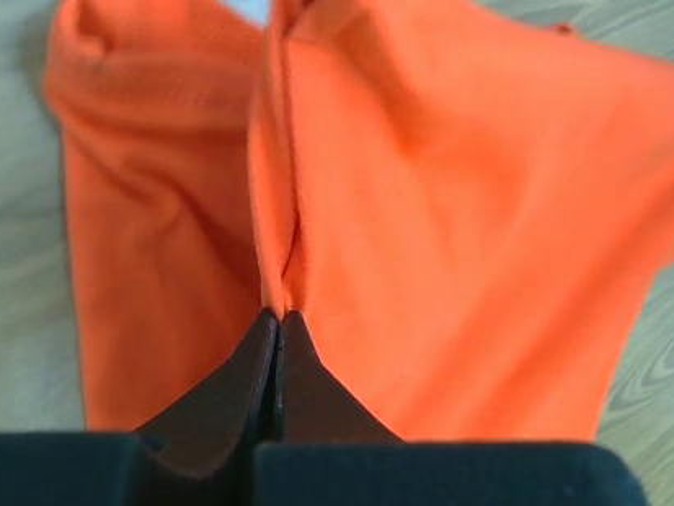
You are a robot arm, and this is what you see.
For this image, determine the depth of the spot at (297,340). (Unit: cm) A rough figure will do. 12 cm, roughly.
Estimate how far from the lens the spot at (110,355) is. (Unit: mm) Somewhere near 197 mm.
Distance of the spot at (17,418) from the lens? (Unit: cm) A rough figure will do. Looks like 19 cm.
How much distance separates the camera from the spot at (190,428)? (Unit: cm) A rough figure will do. 8 cm, roughly.
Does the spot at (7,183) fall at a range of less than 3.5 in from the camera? No.
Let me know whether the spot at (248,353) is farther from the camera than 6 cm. Yes.
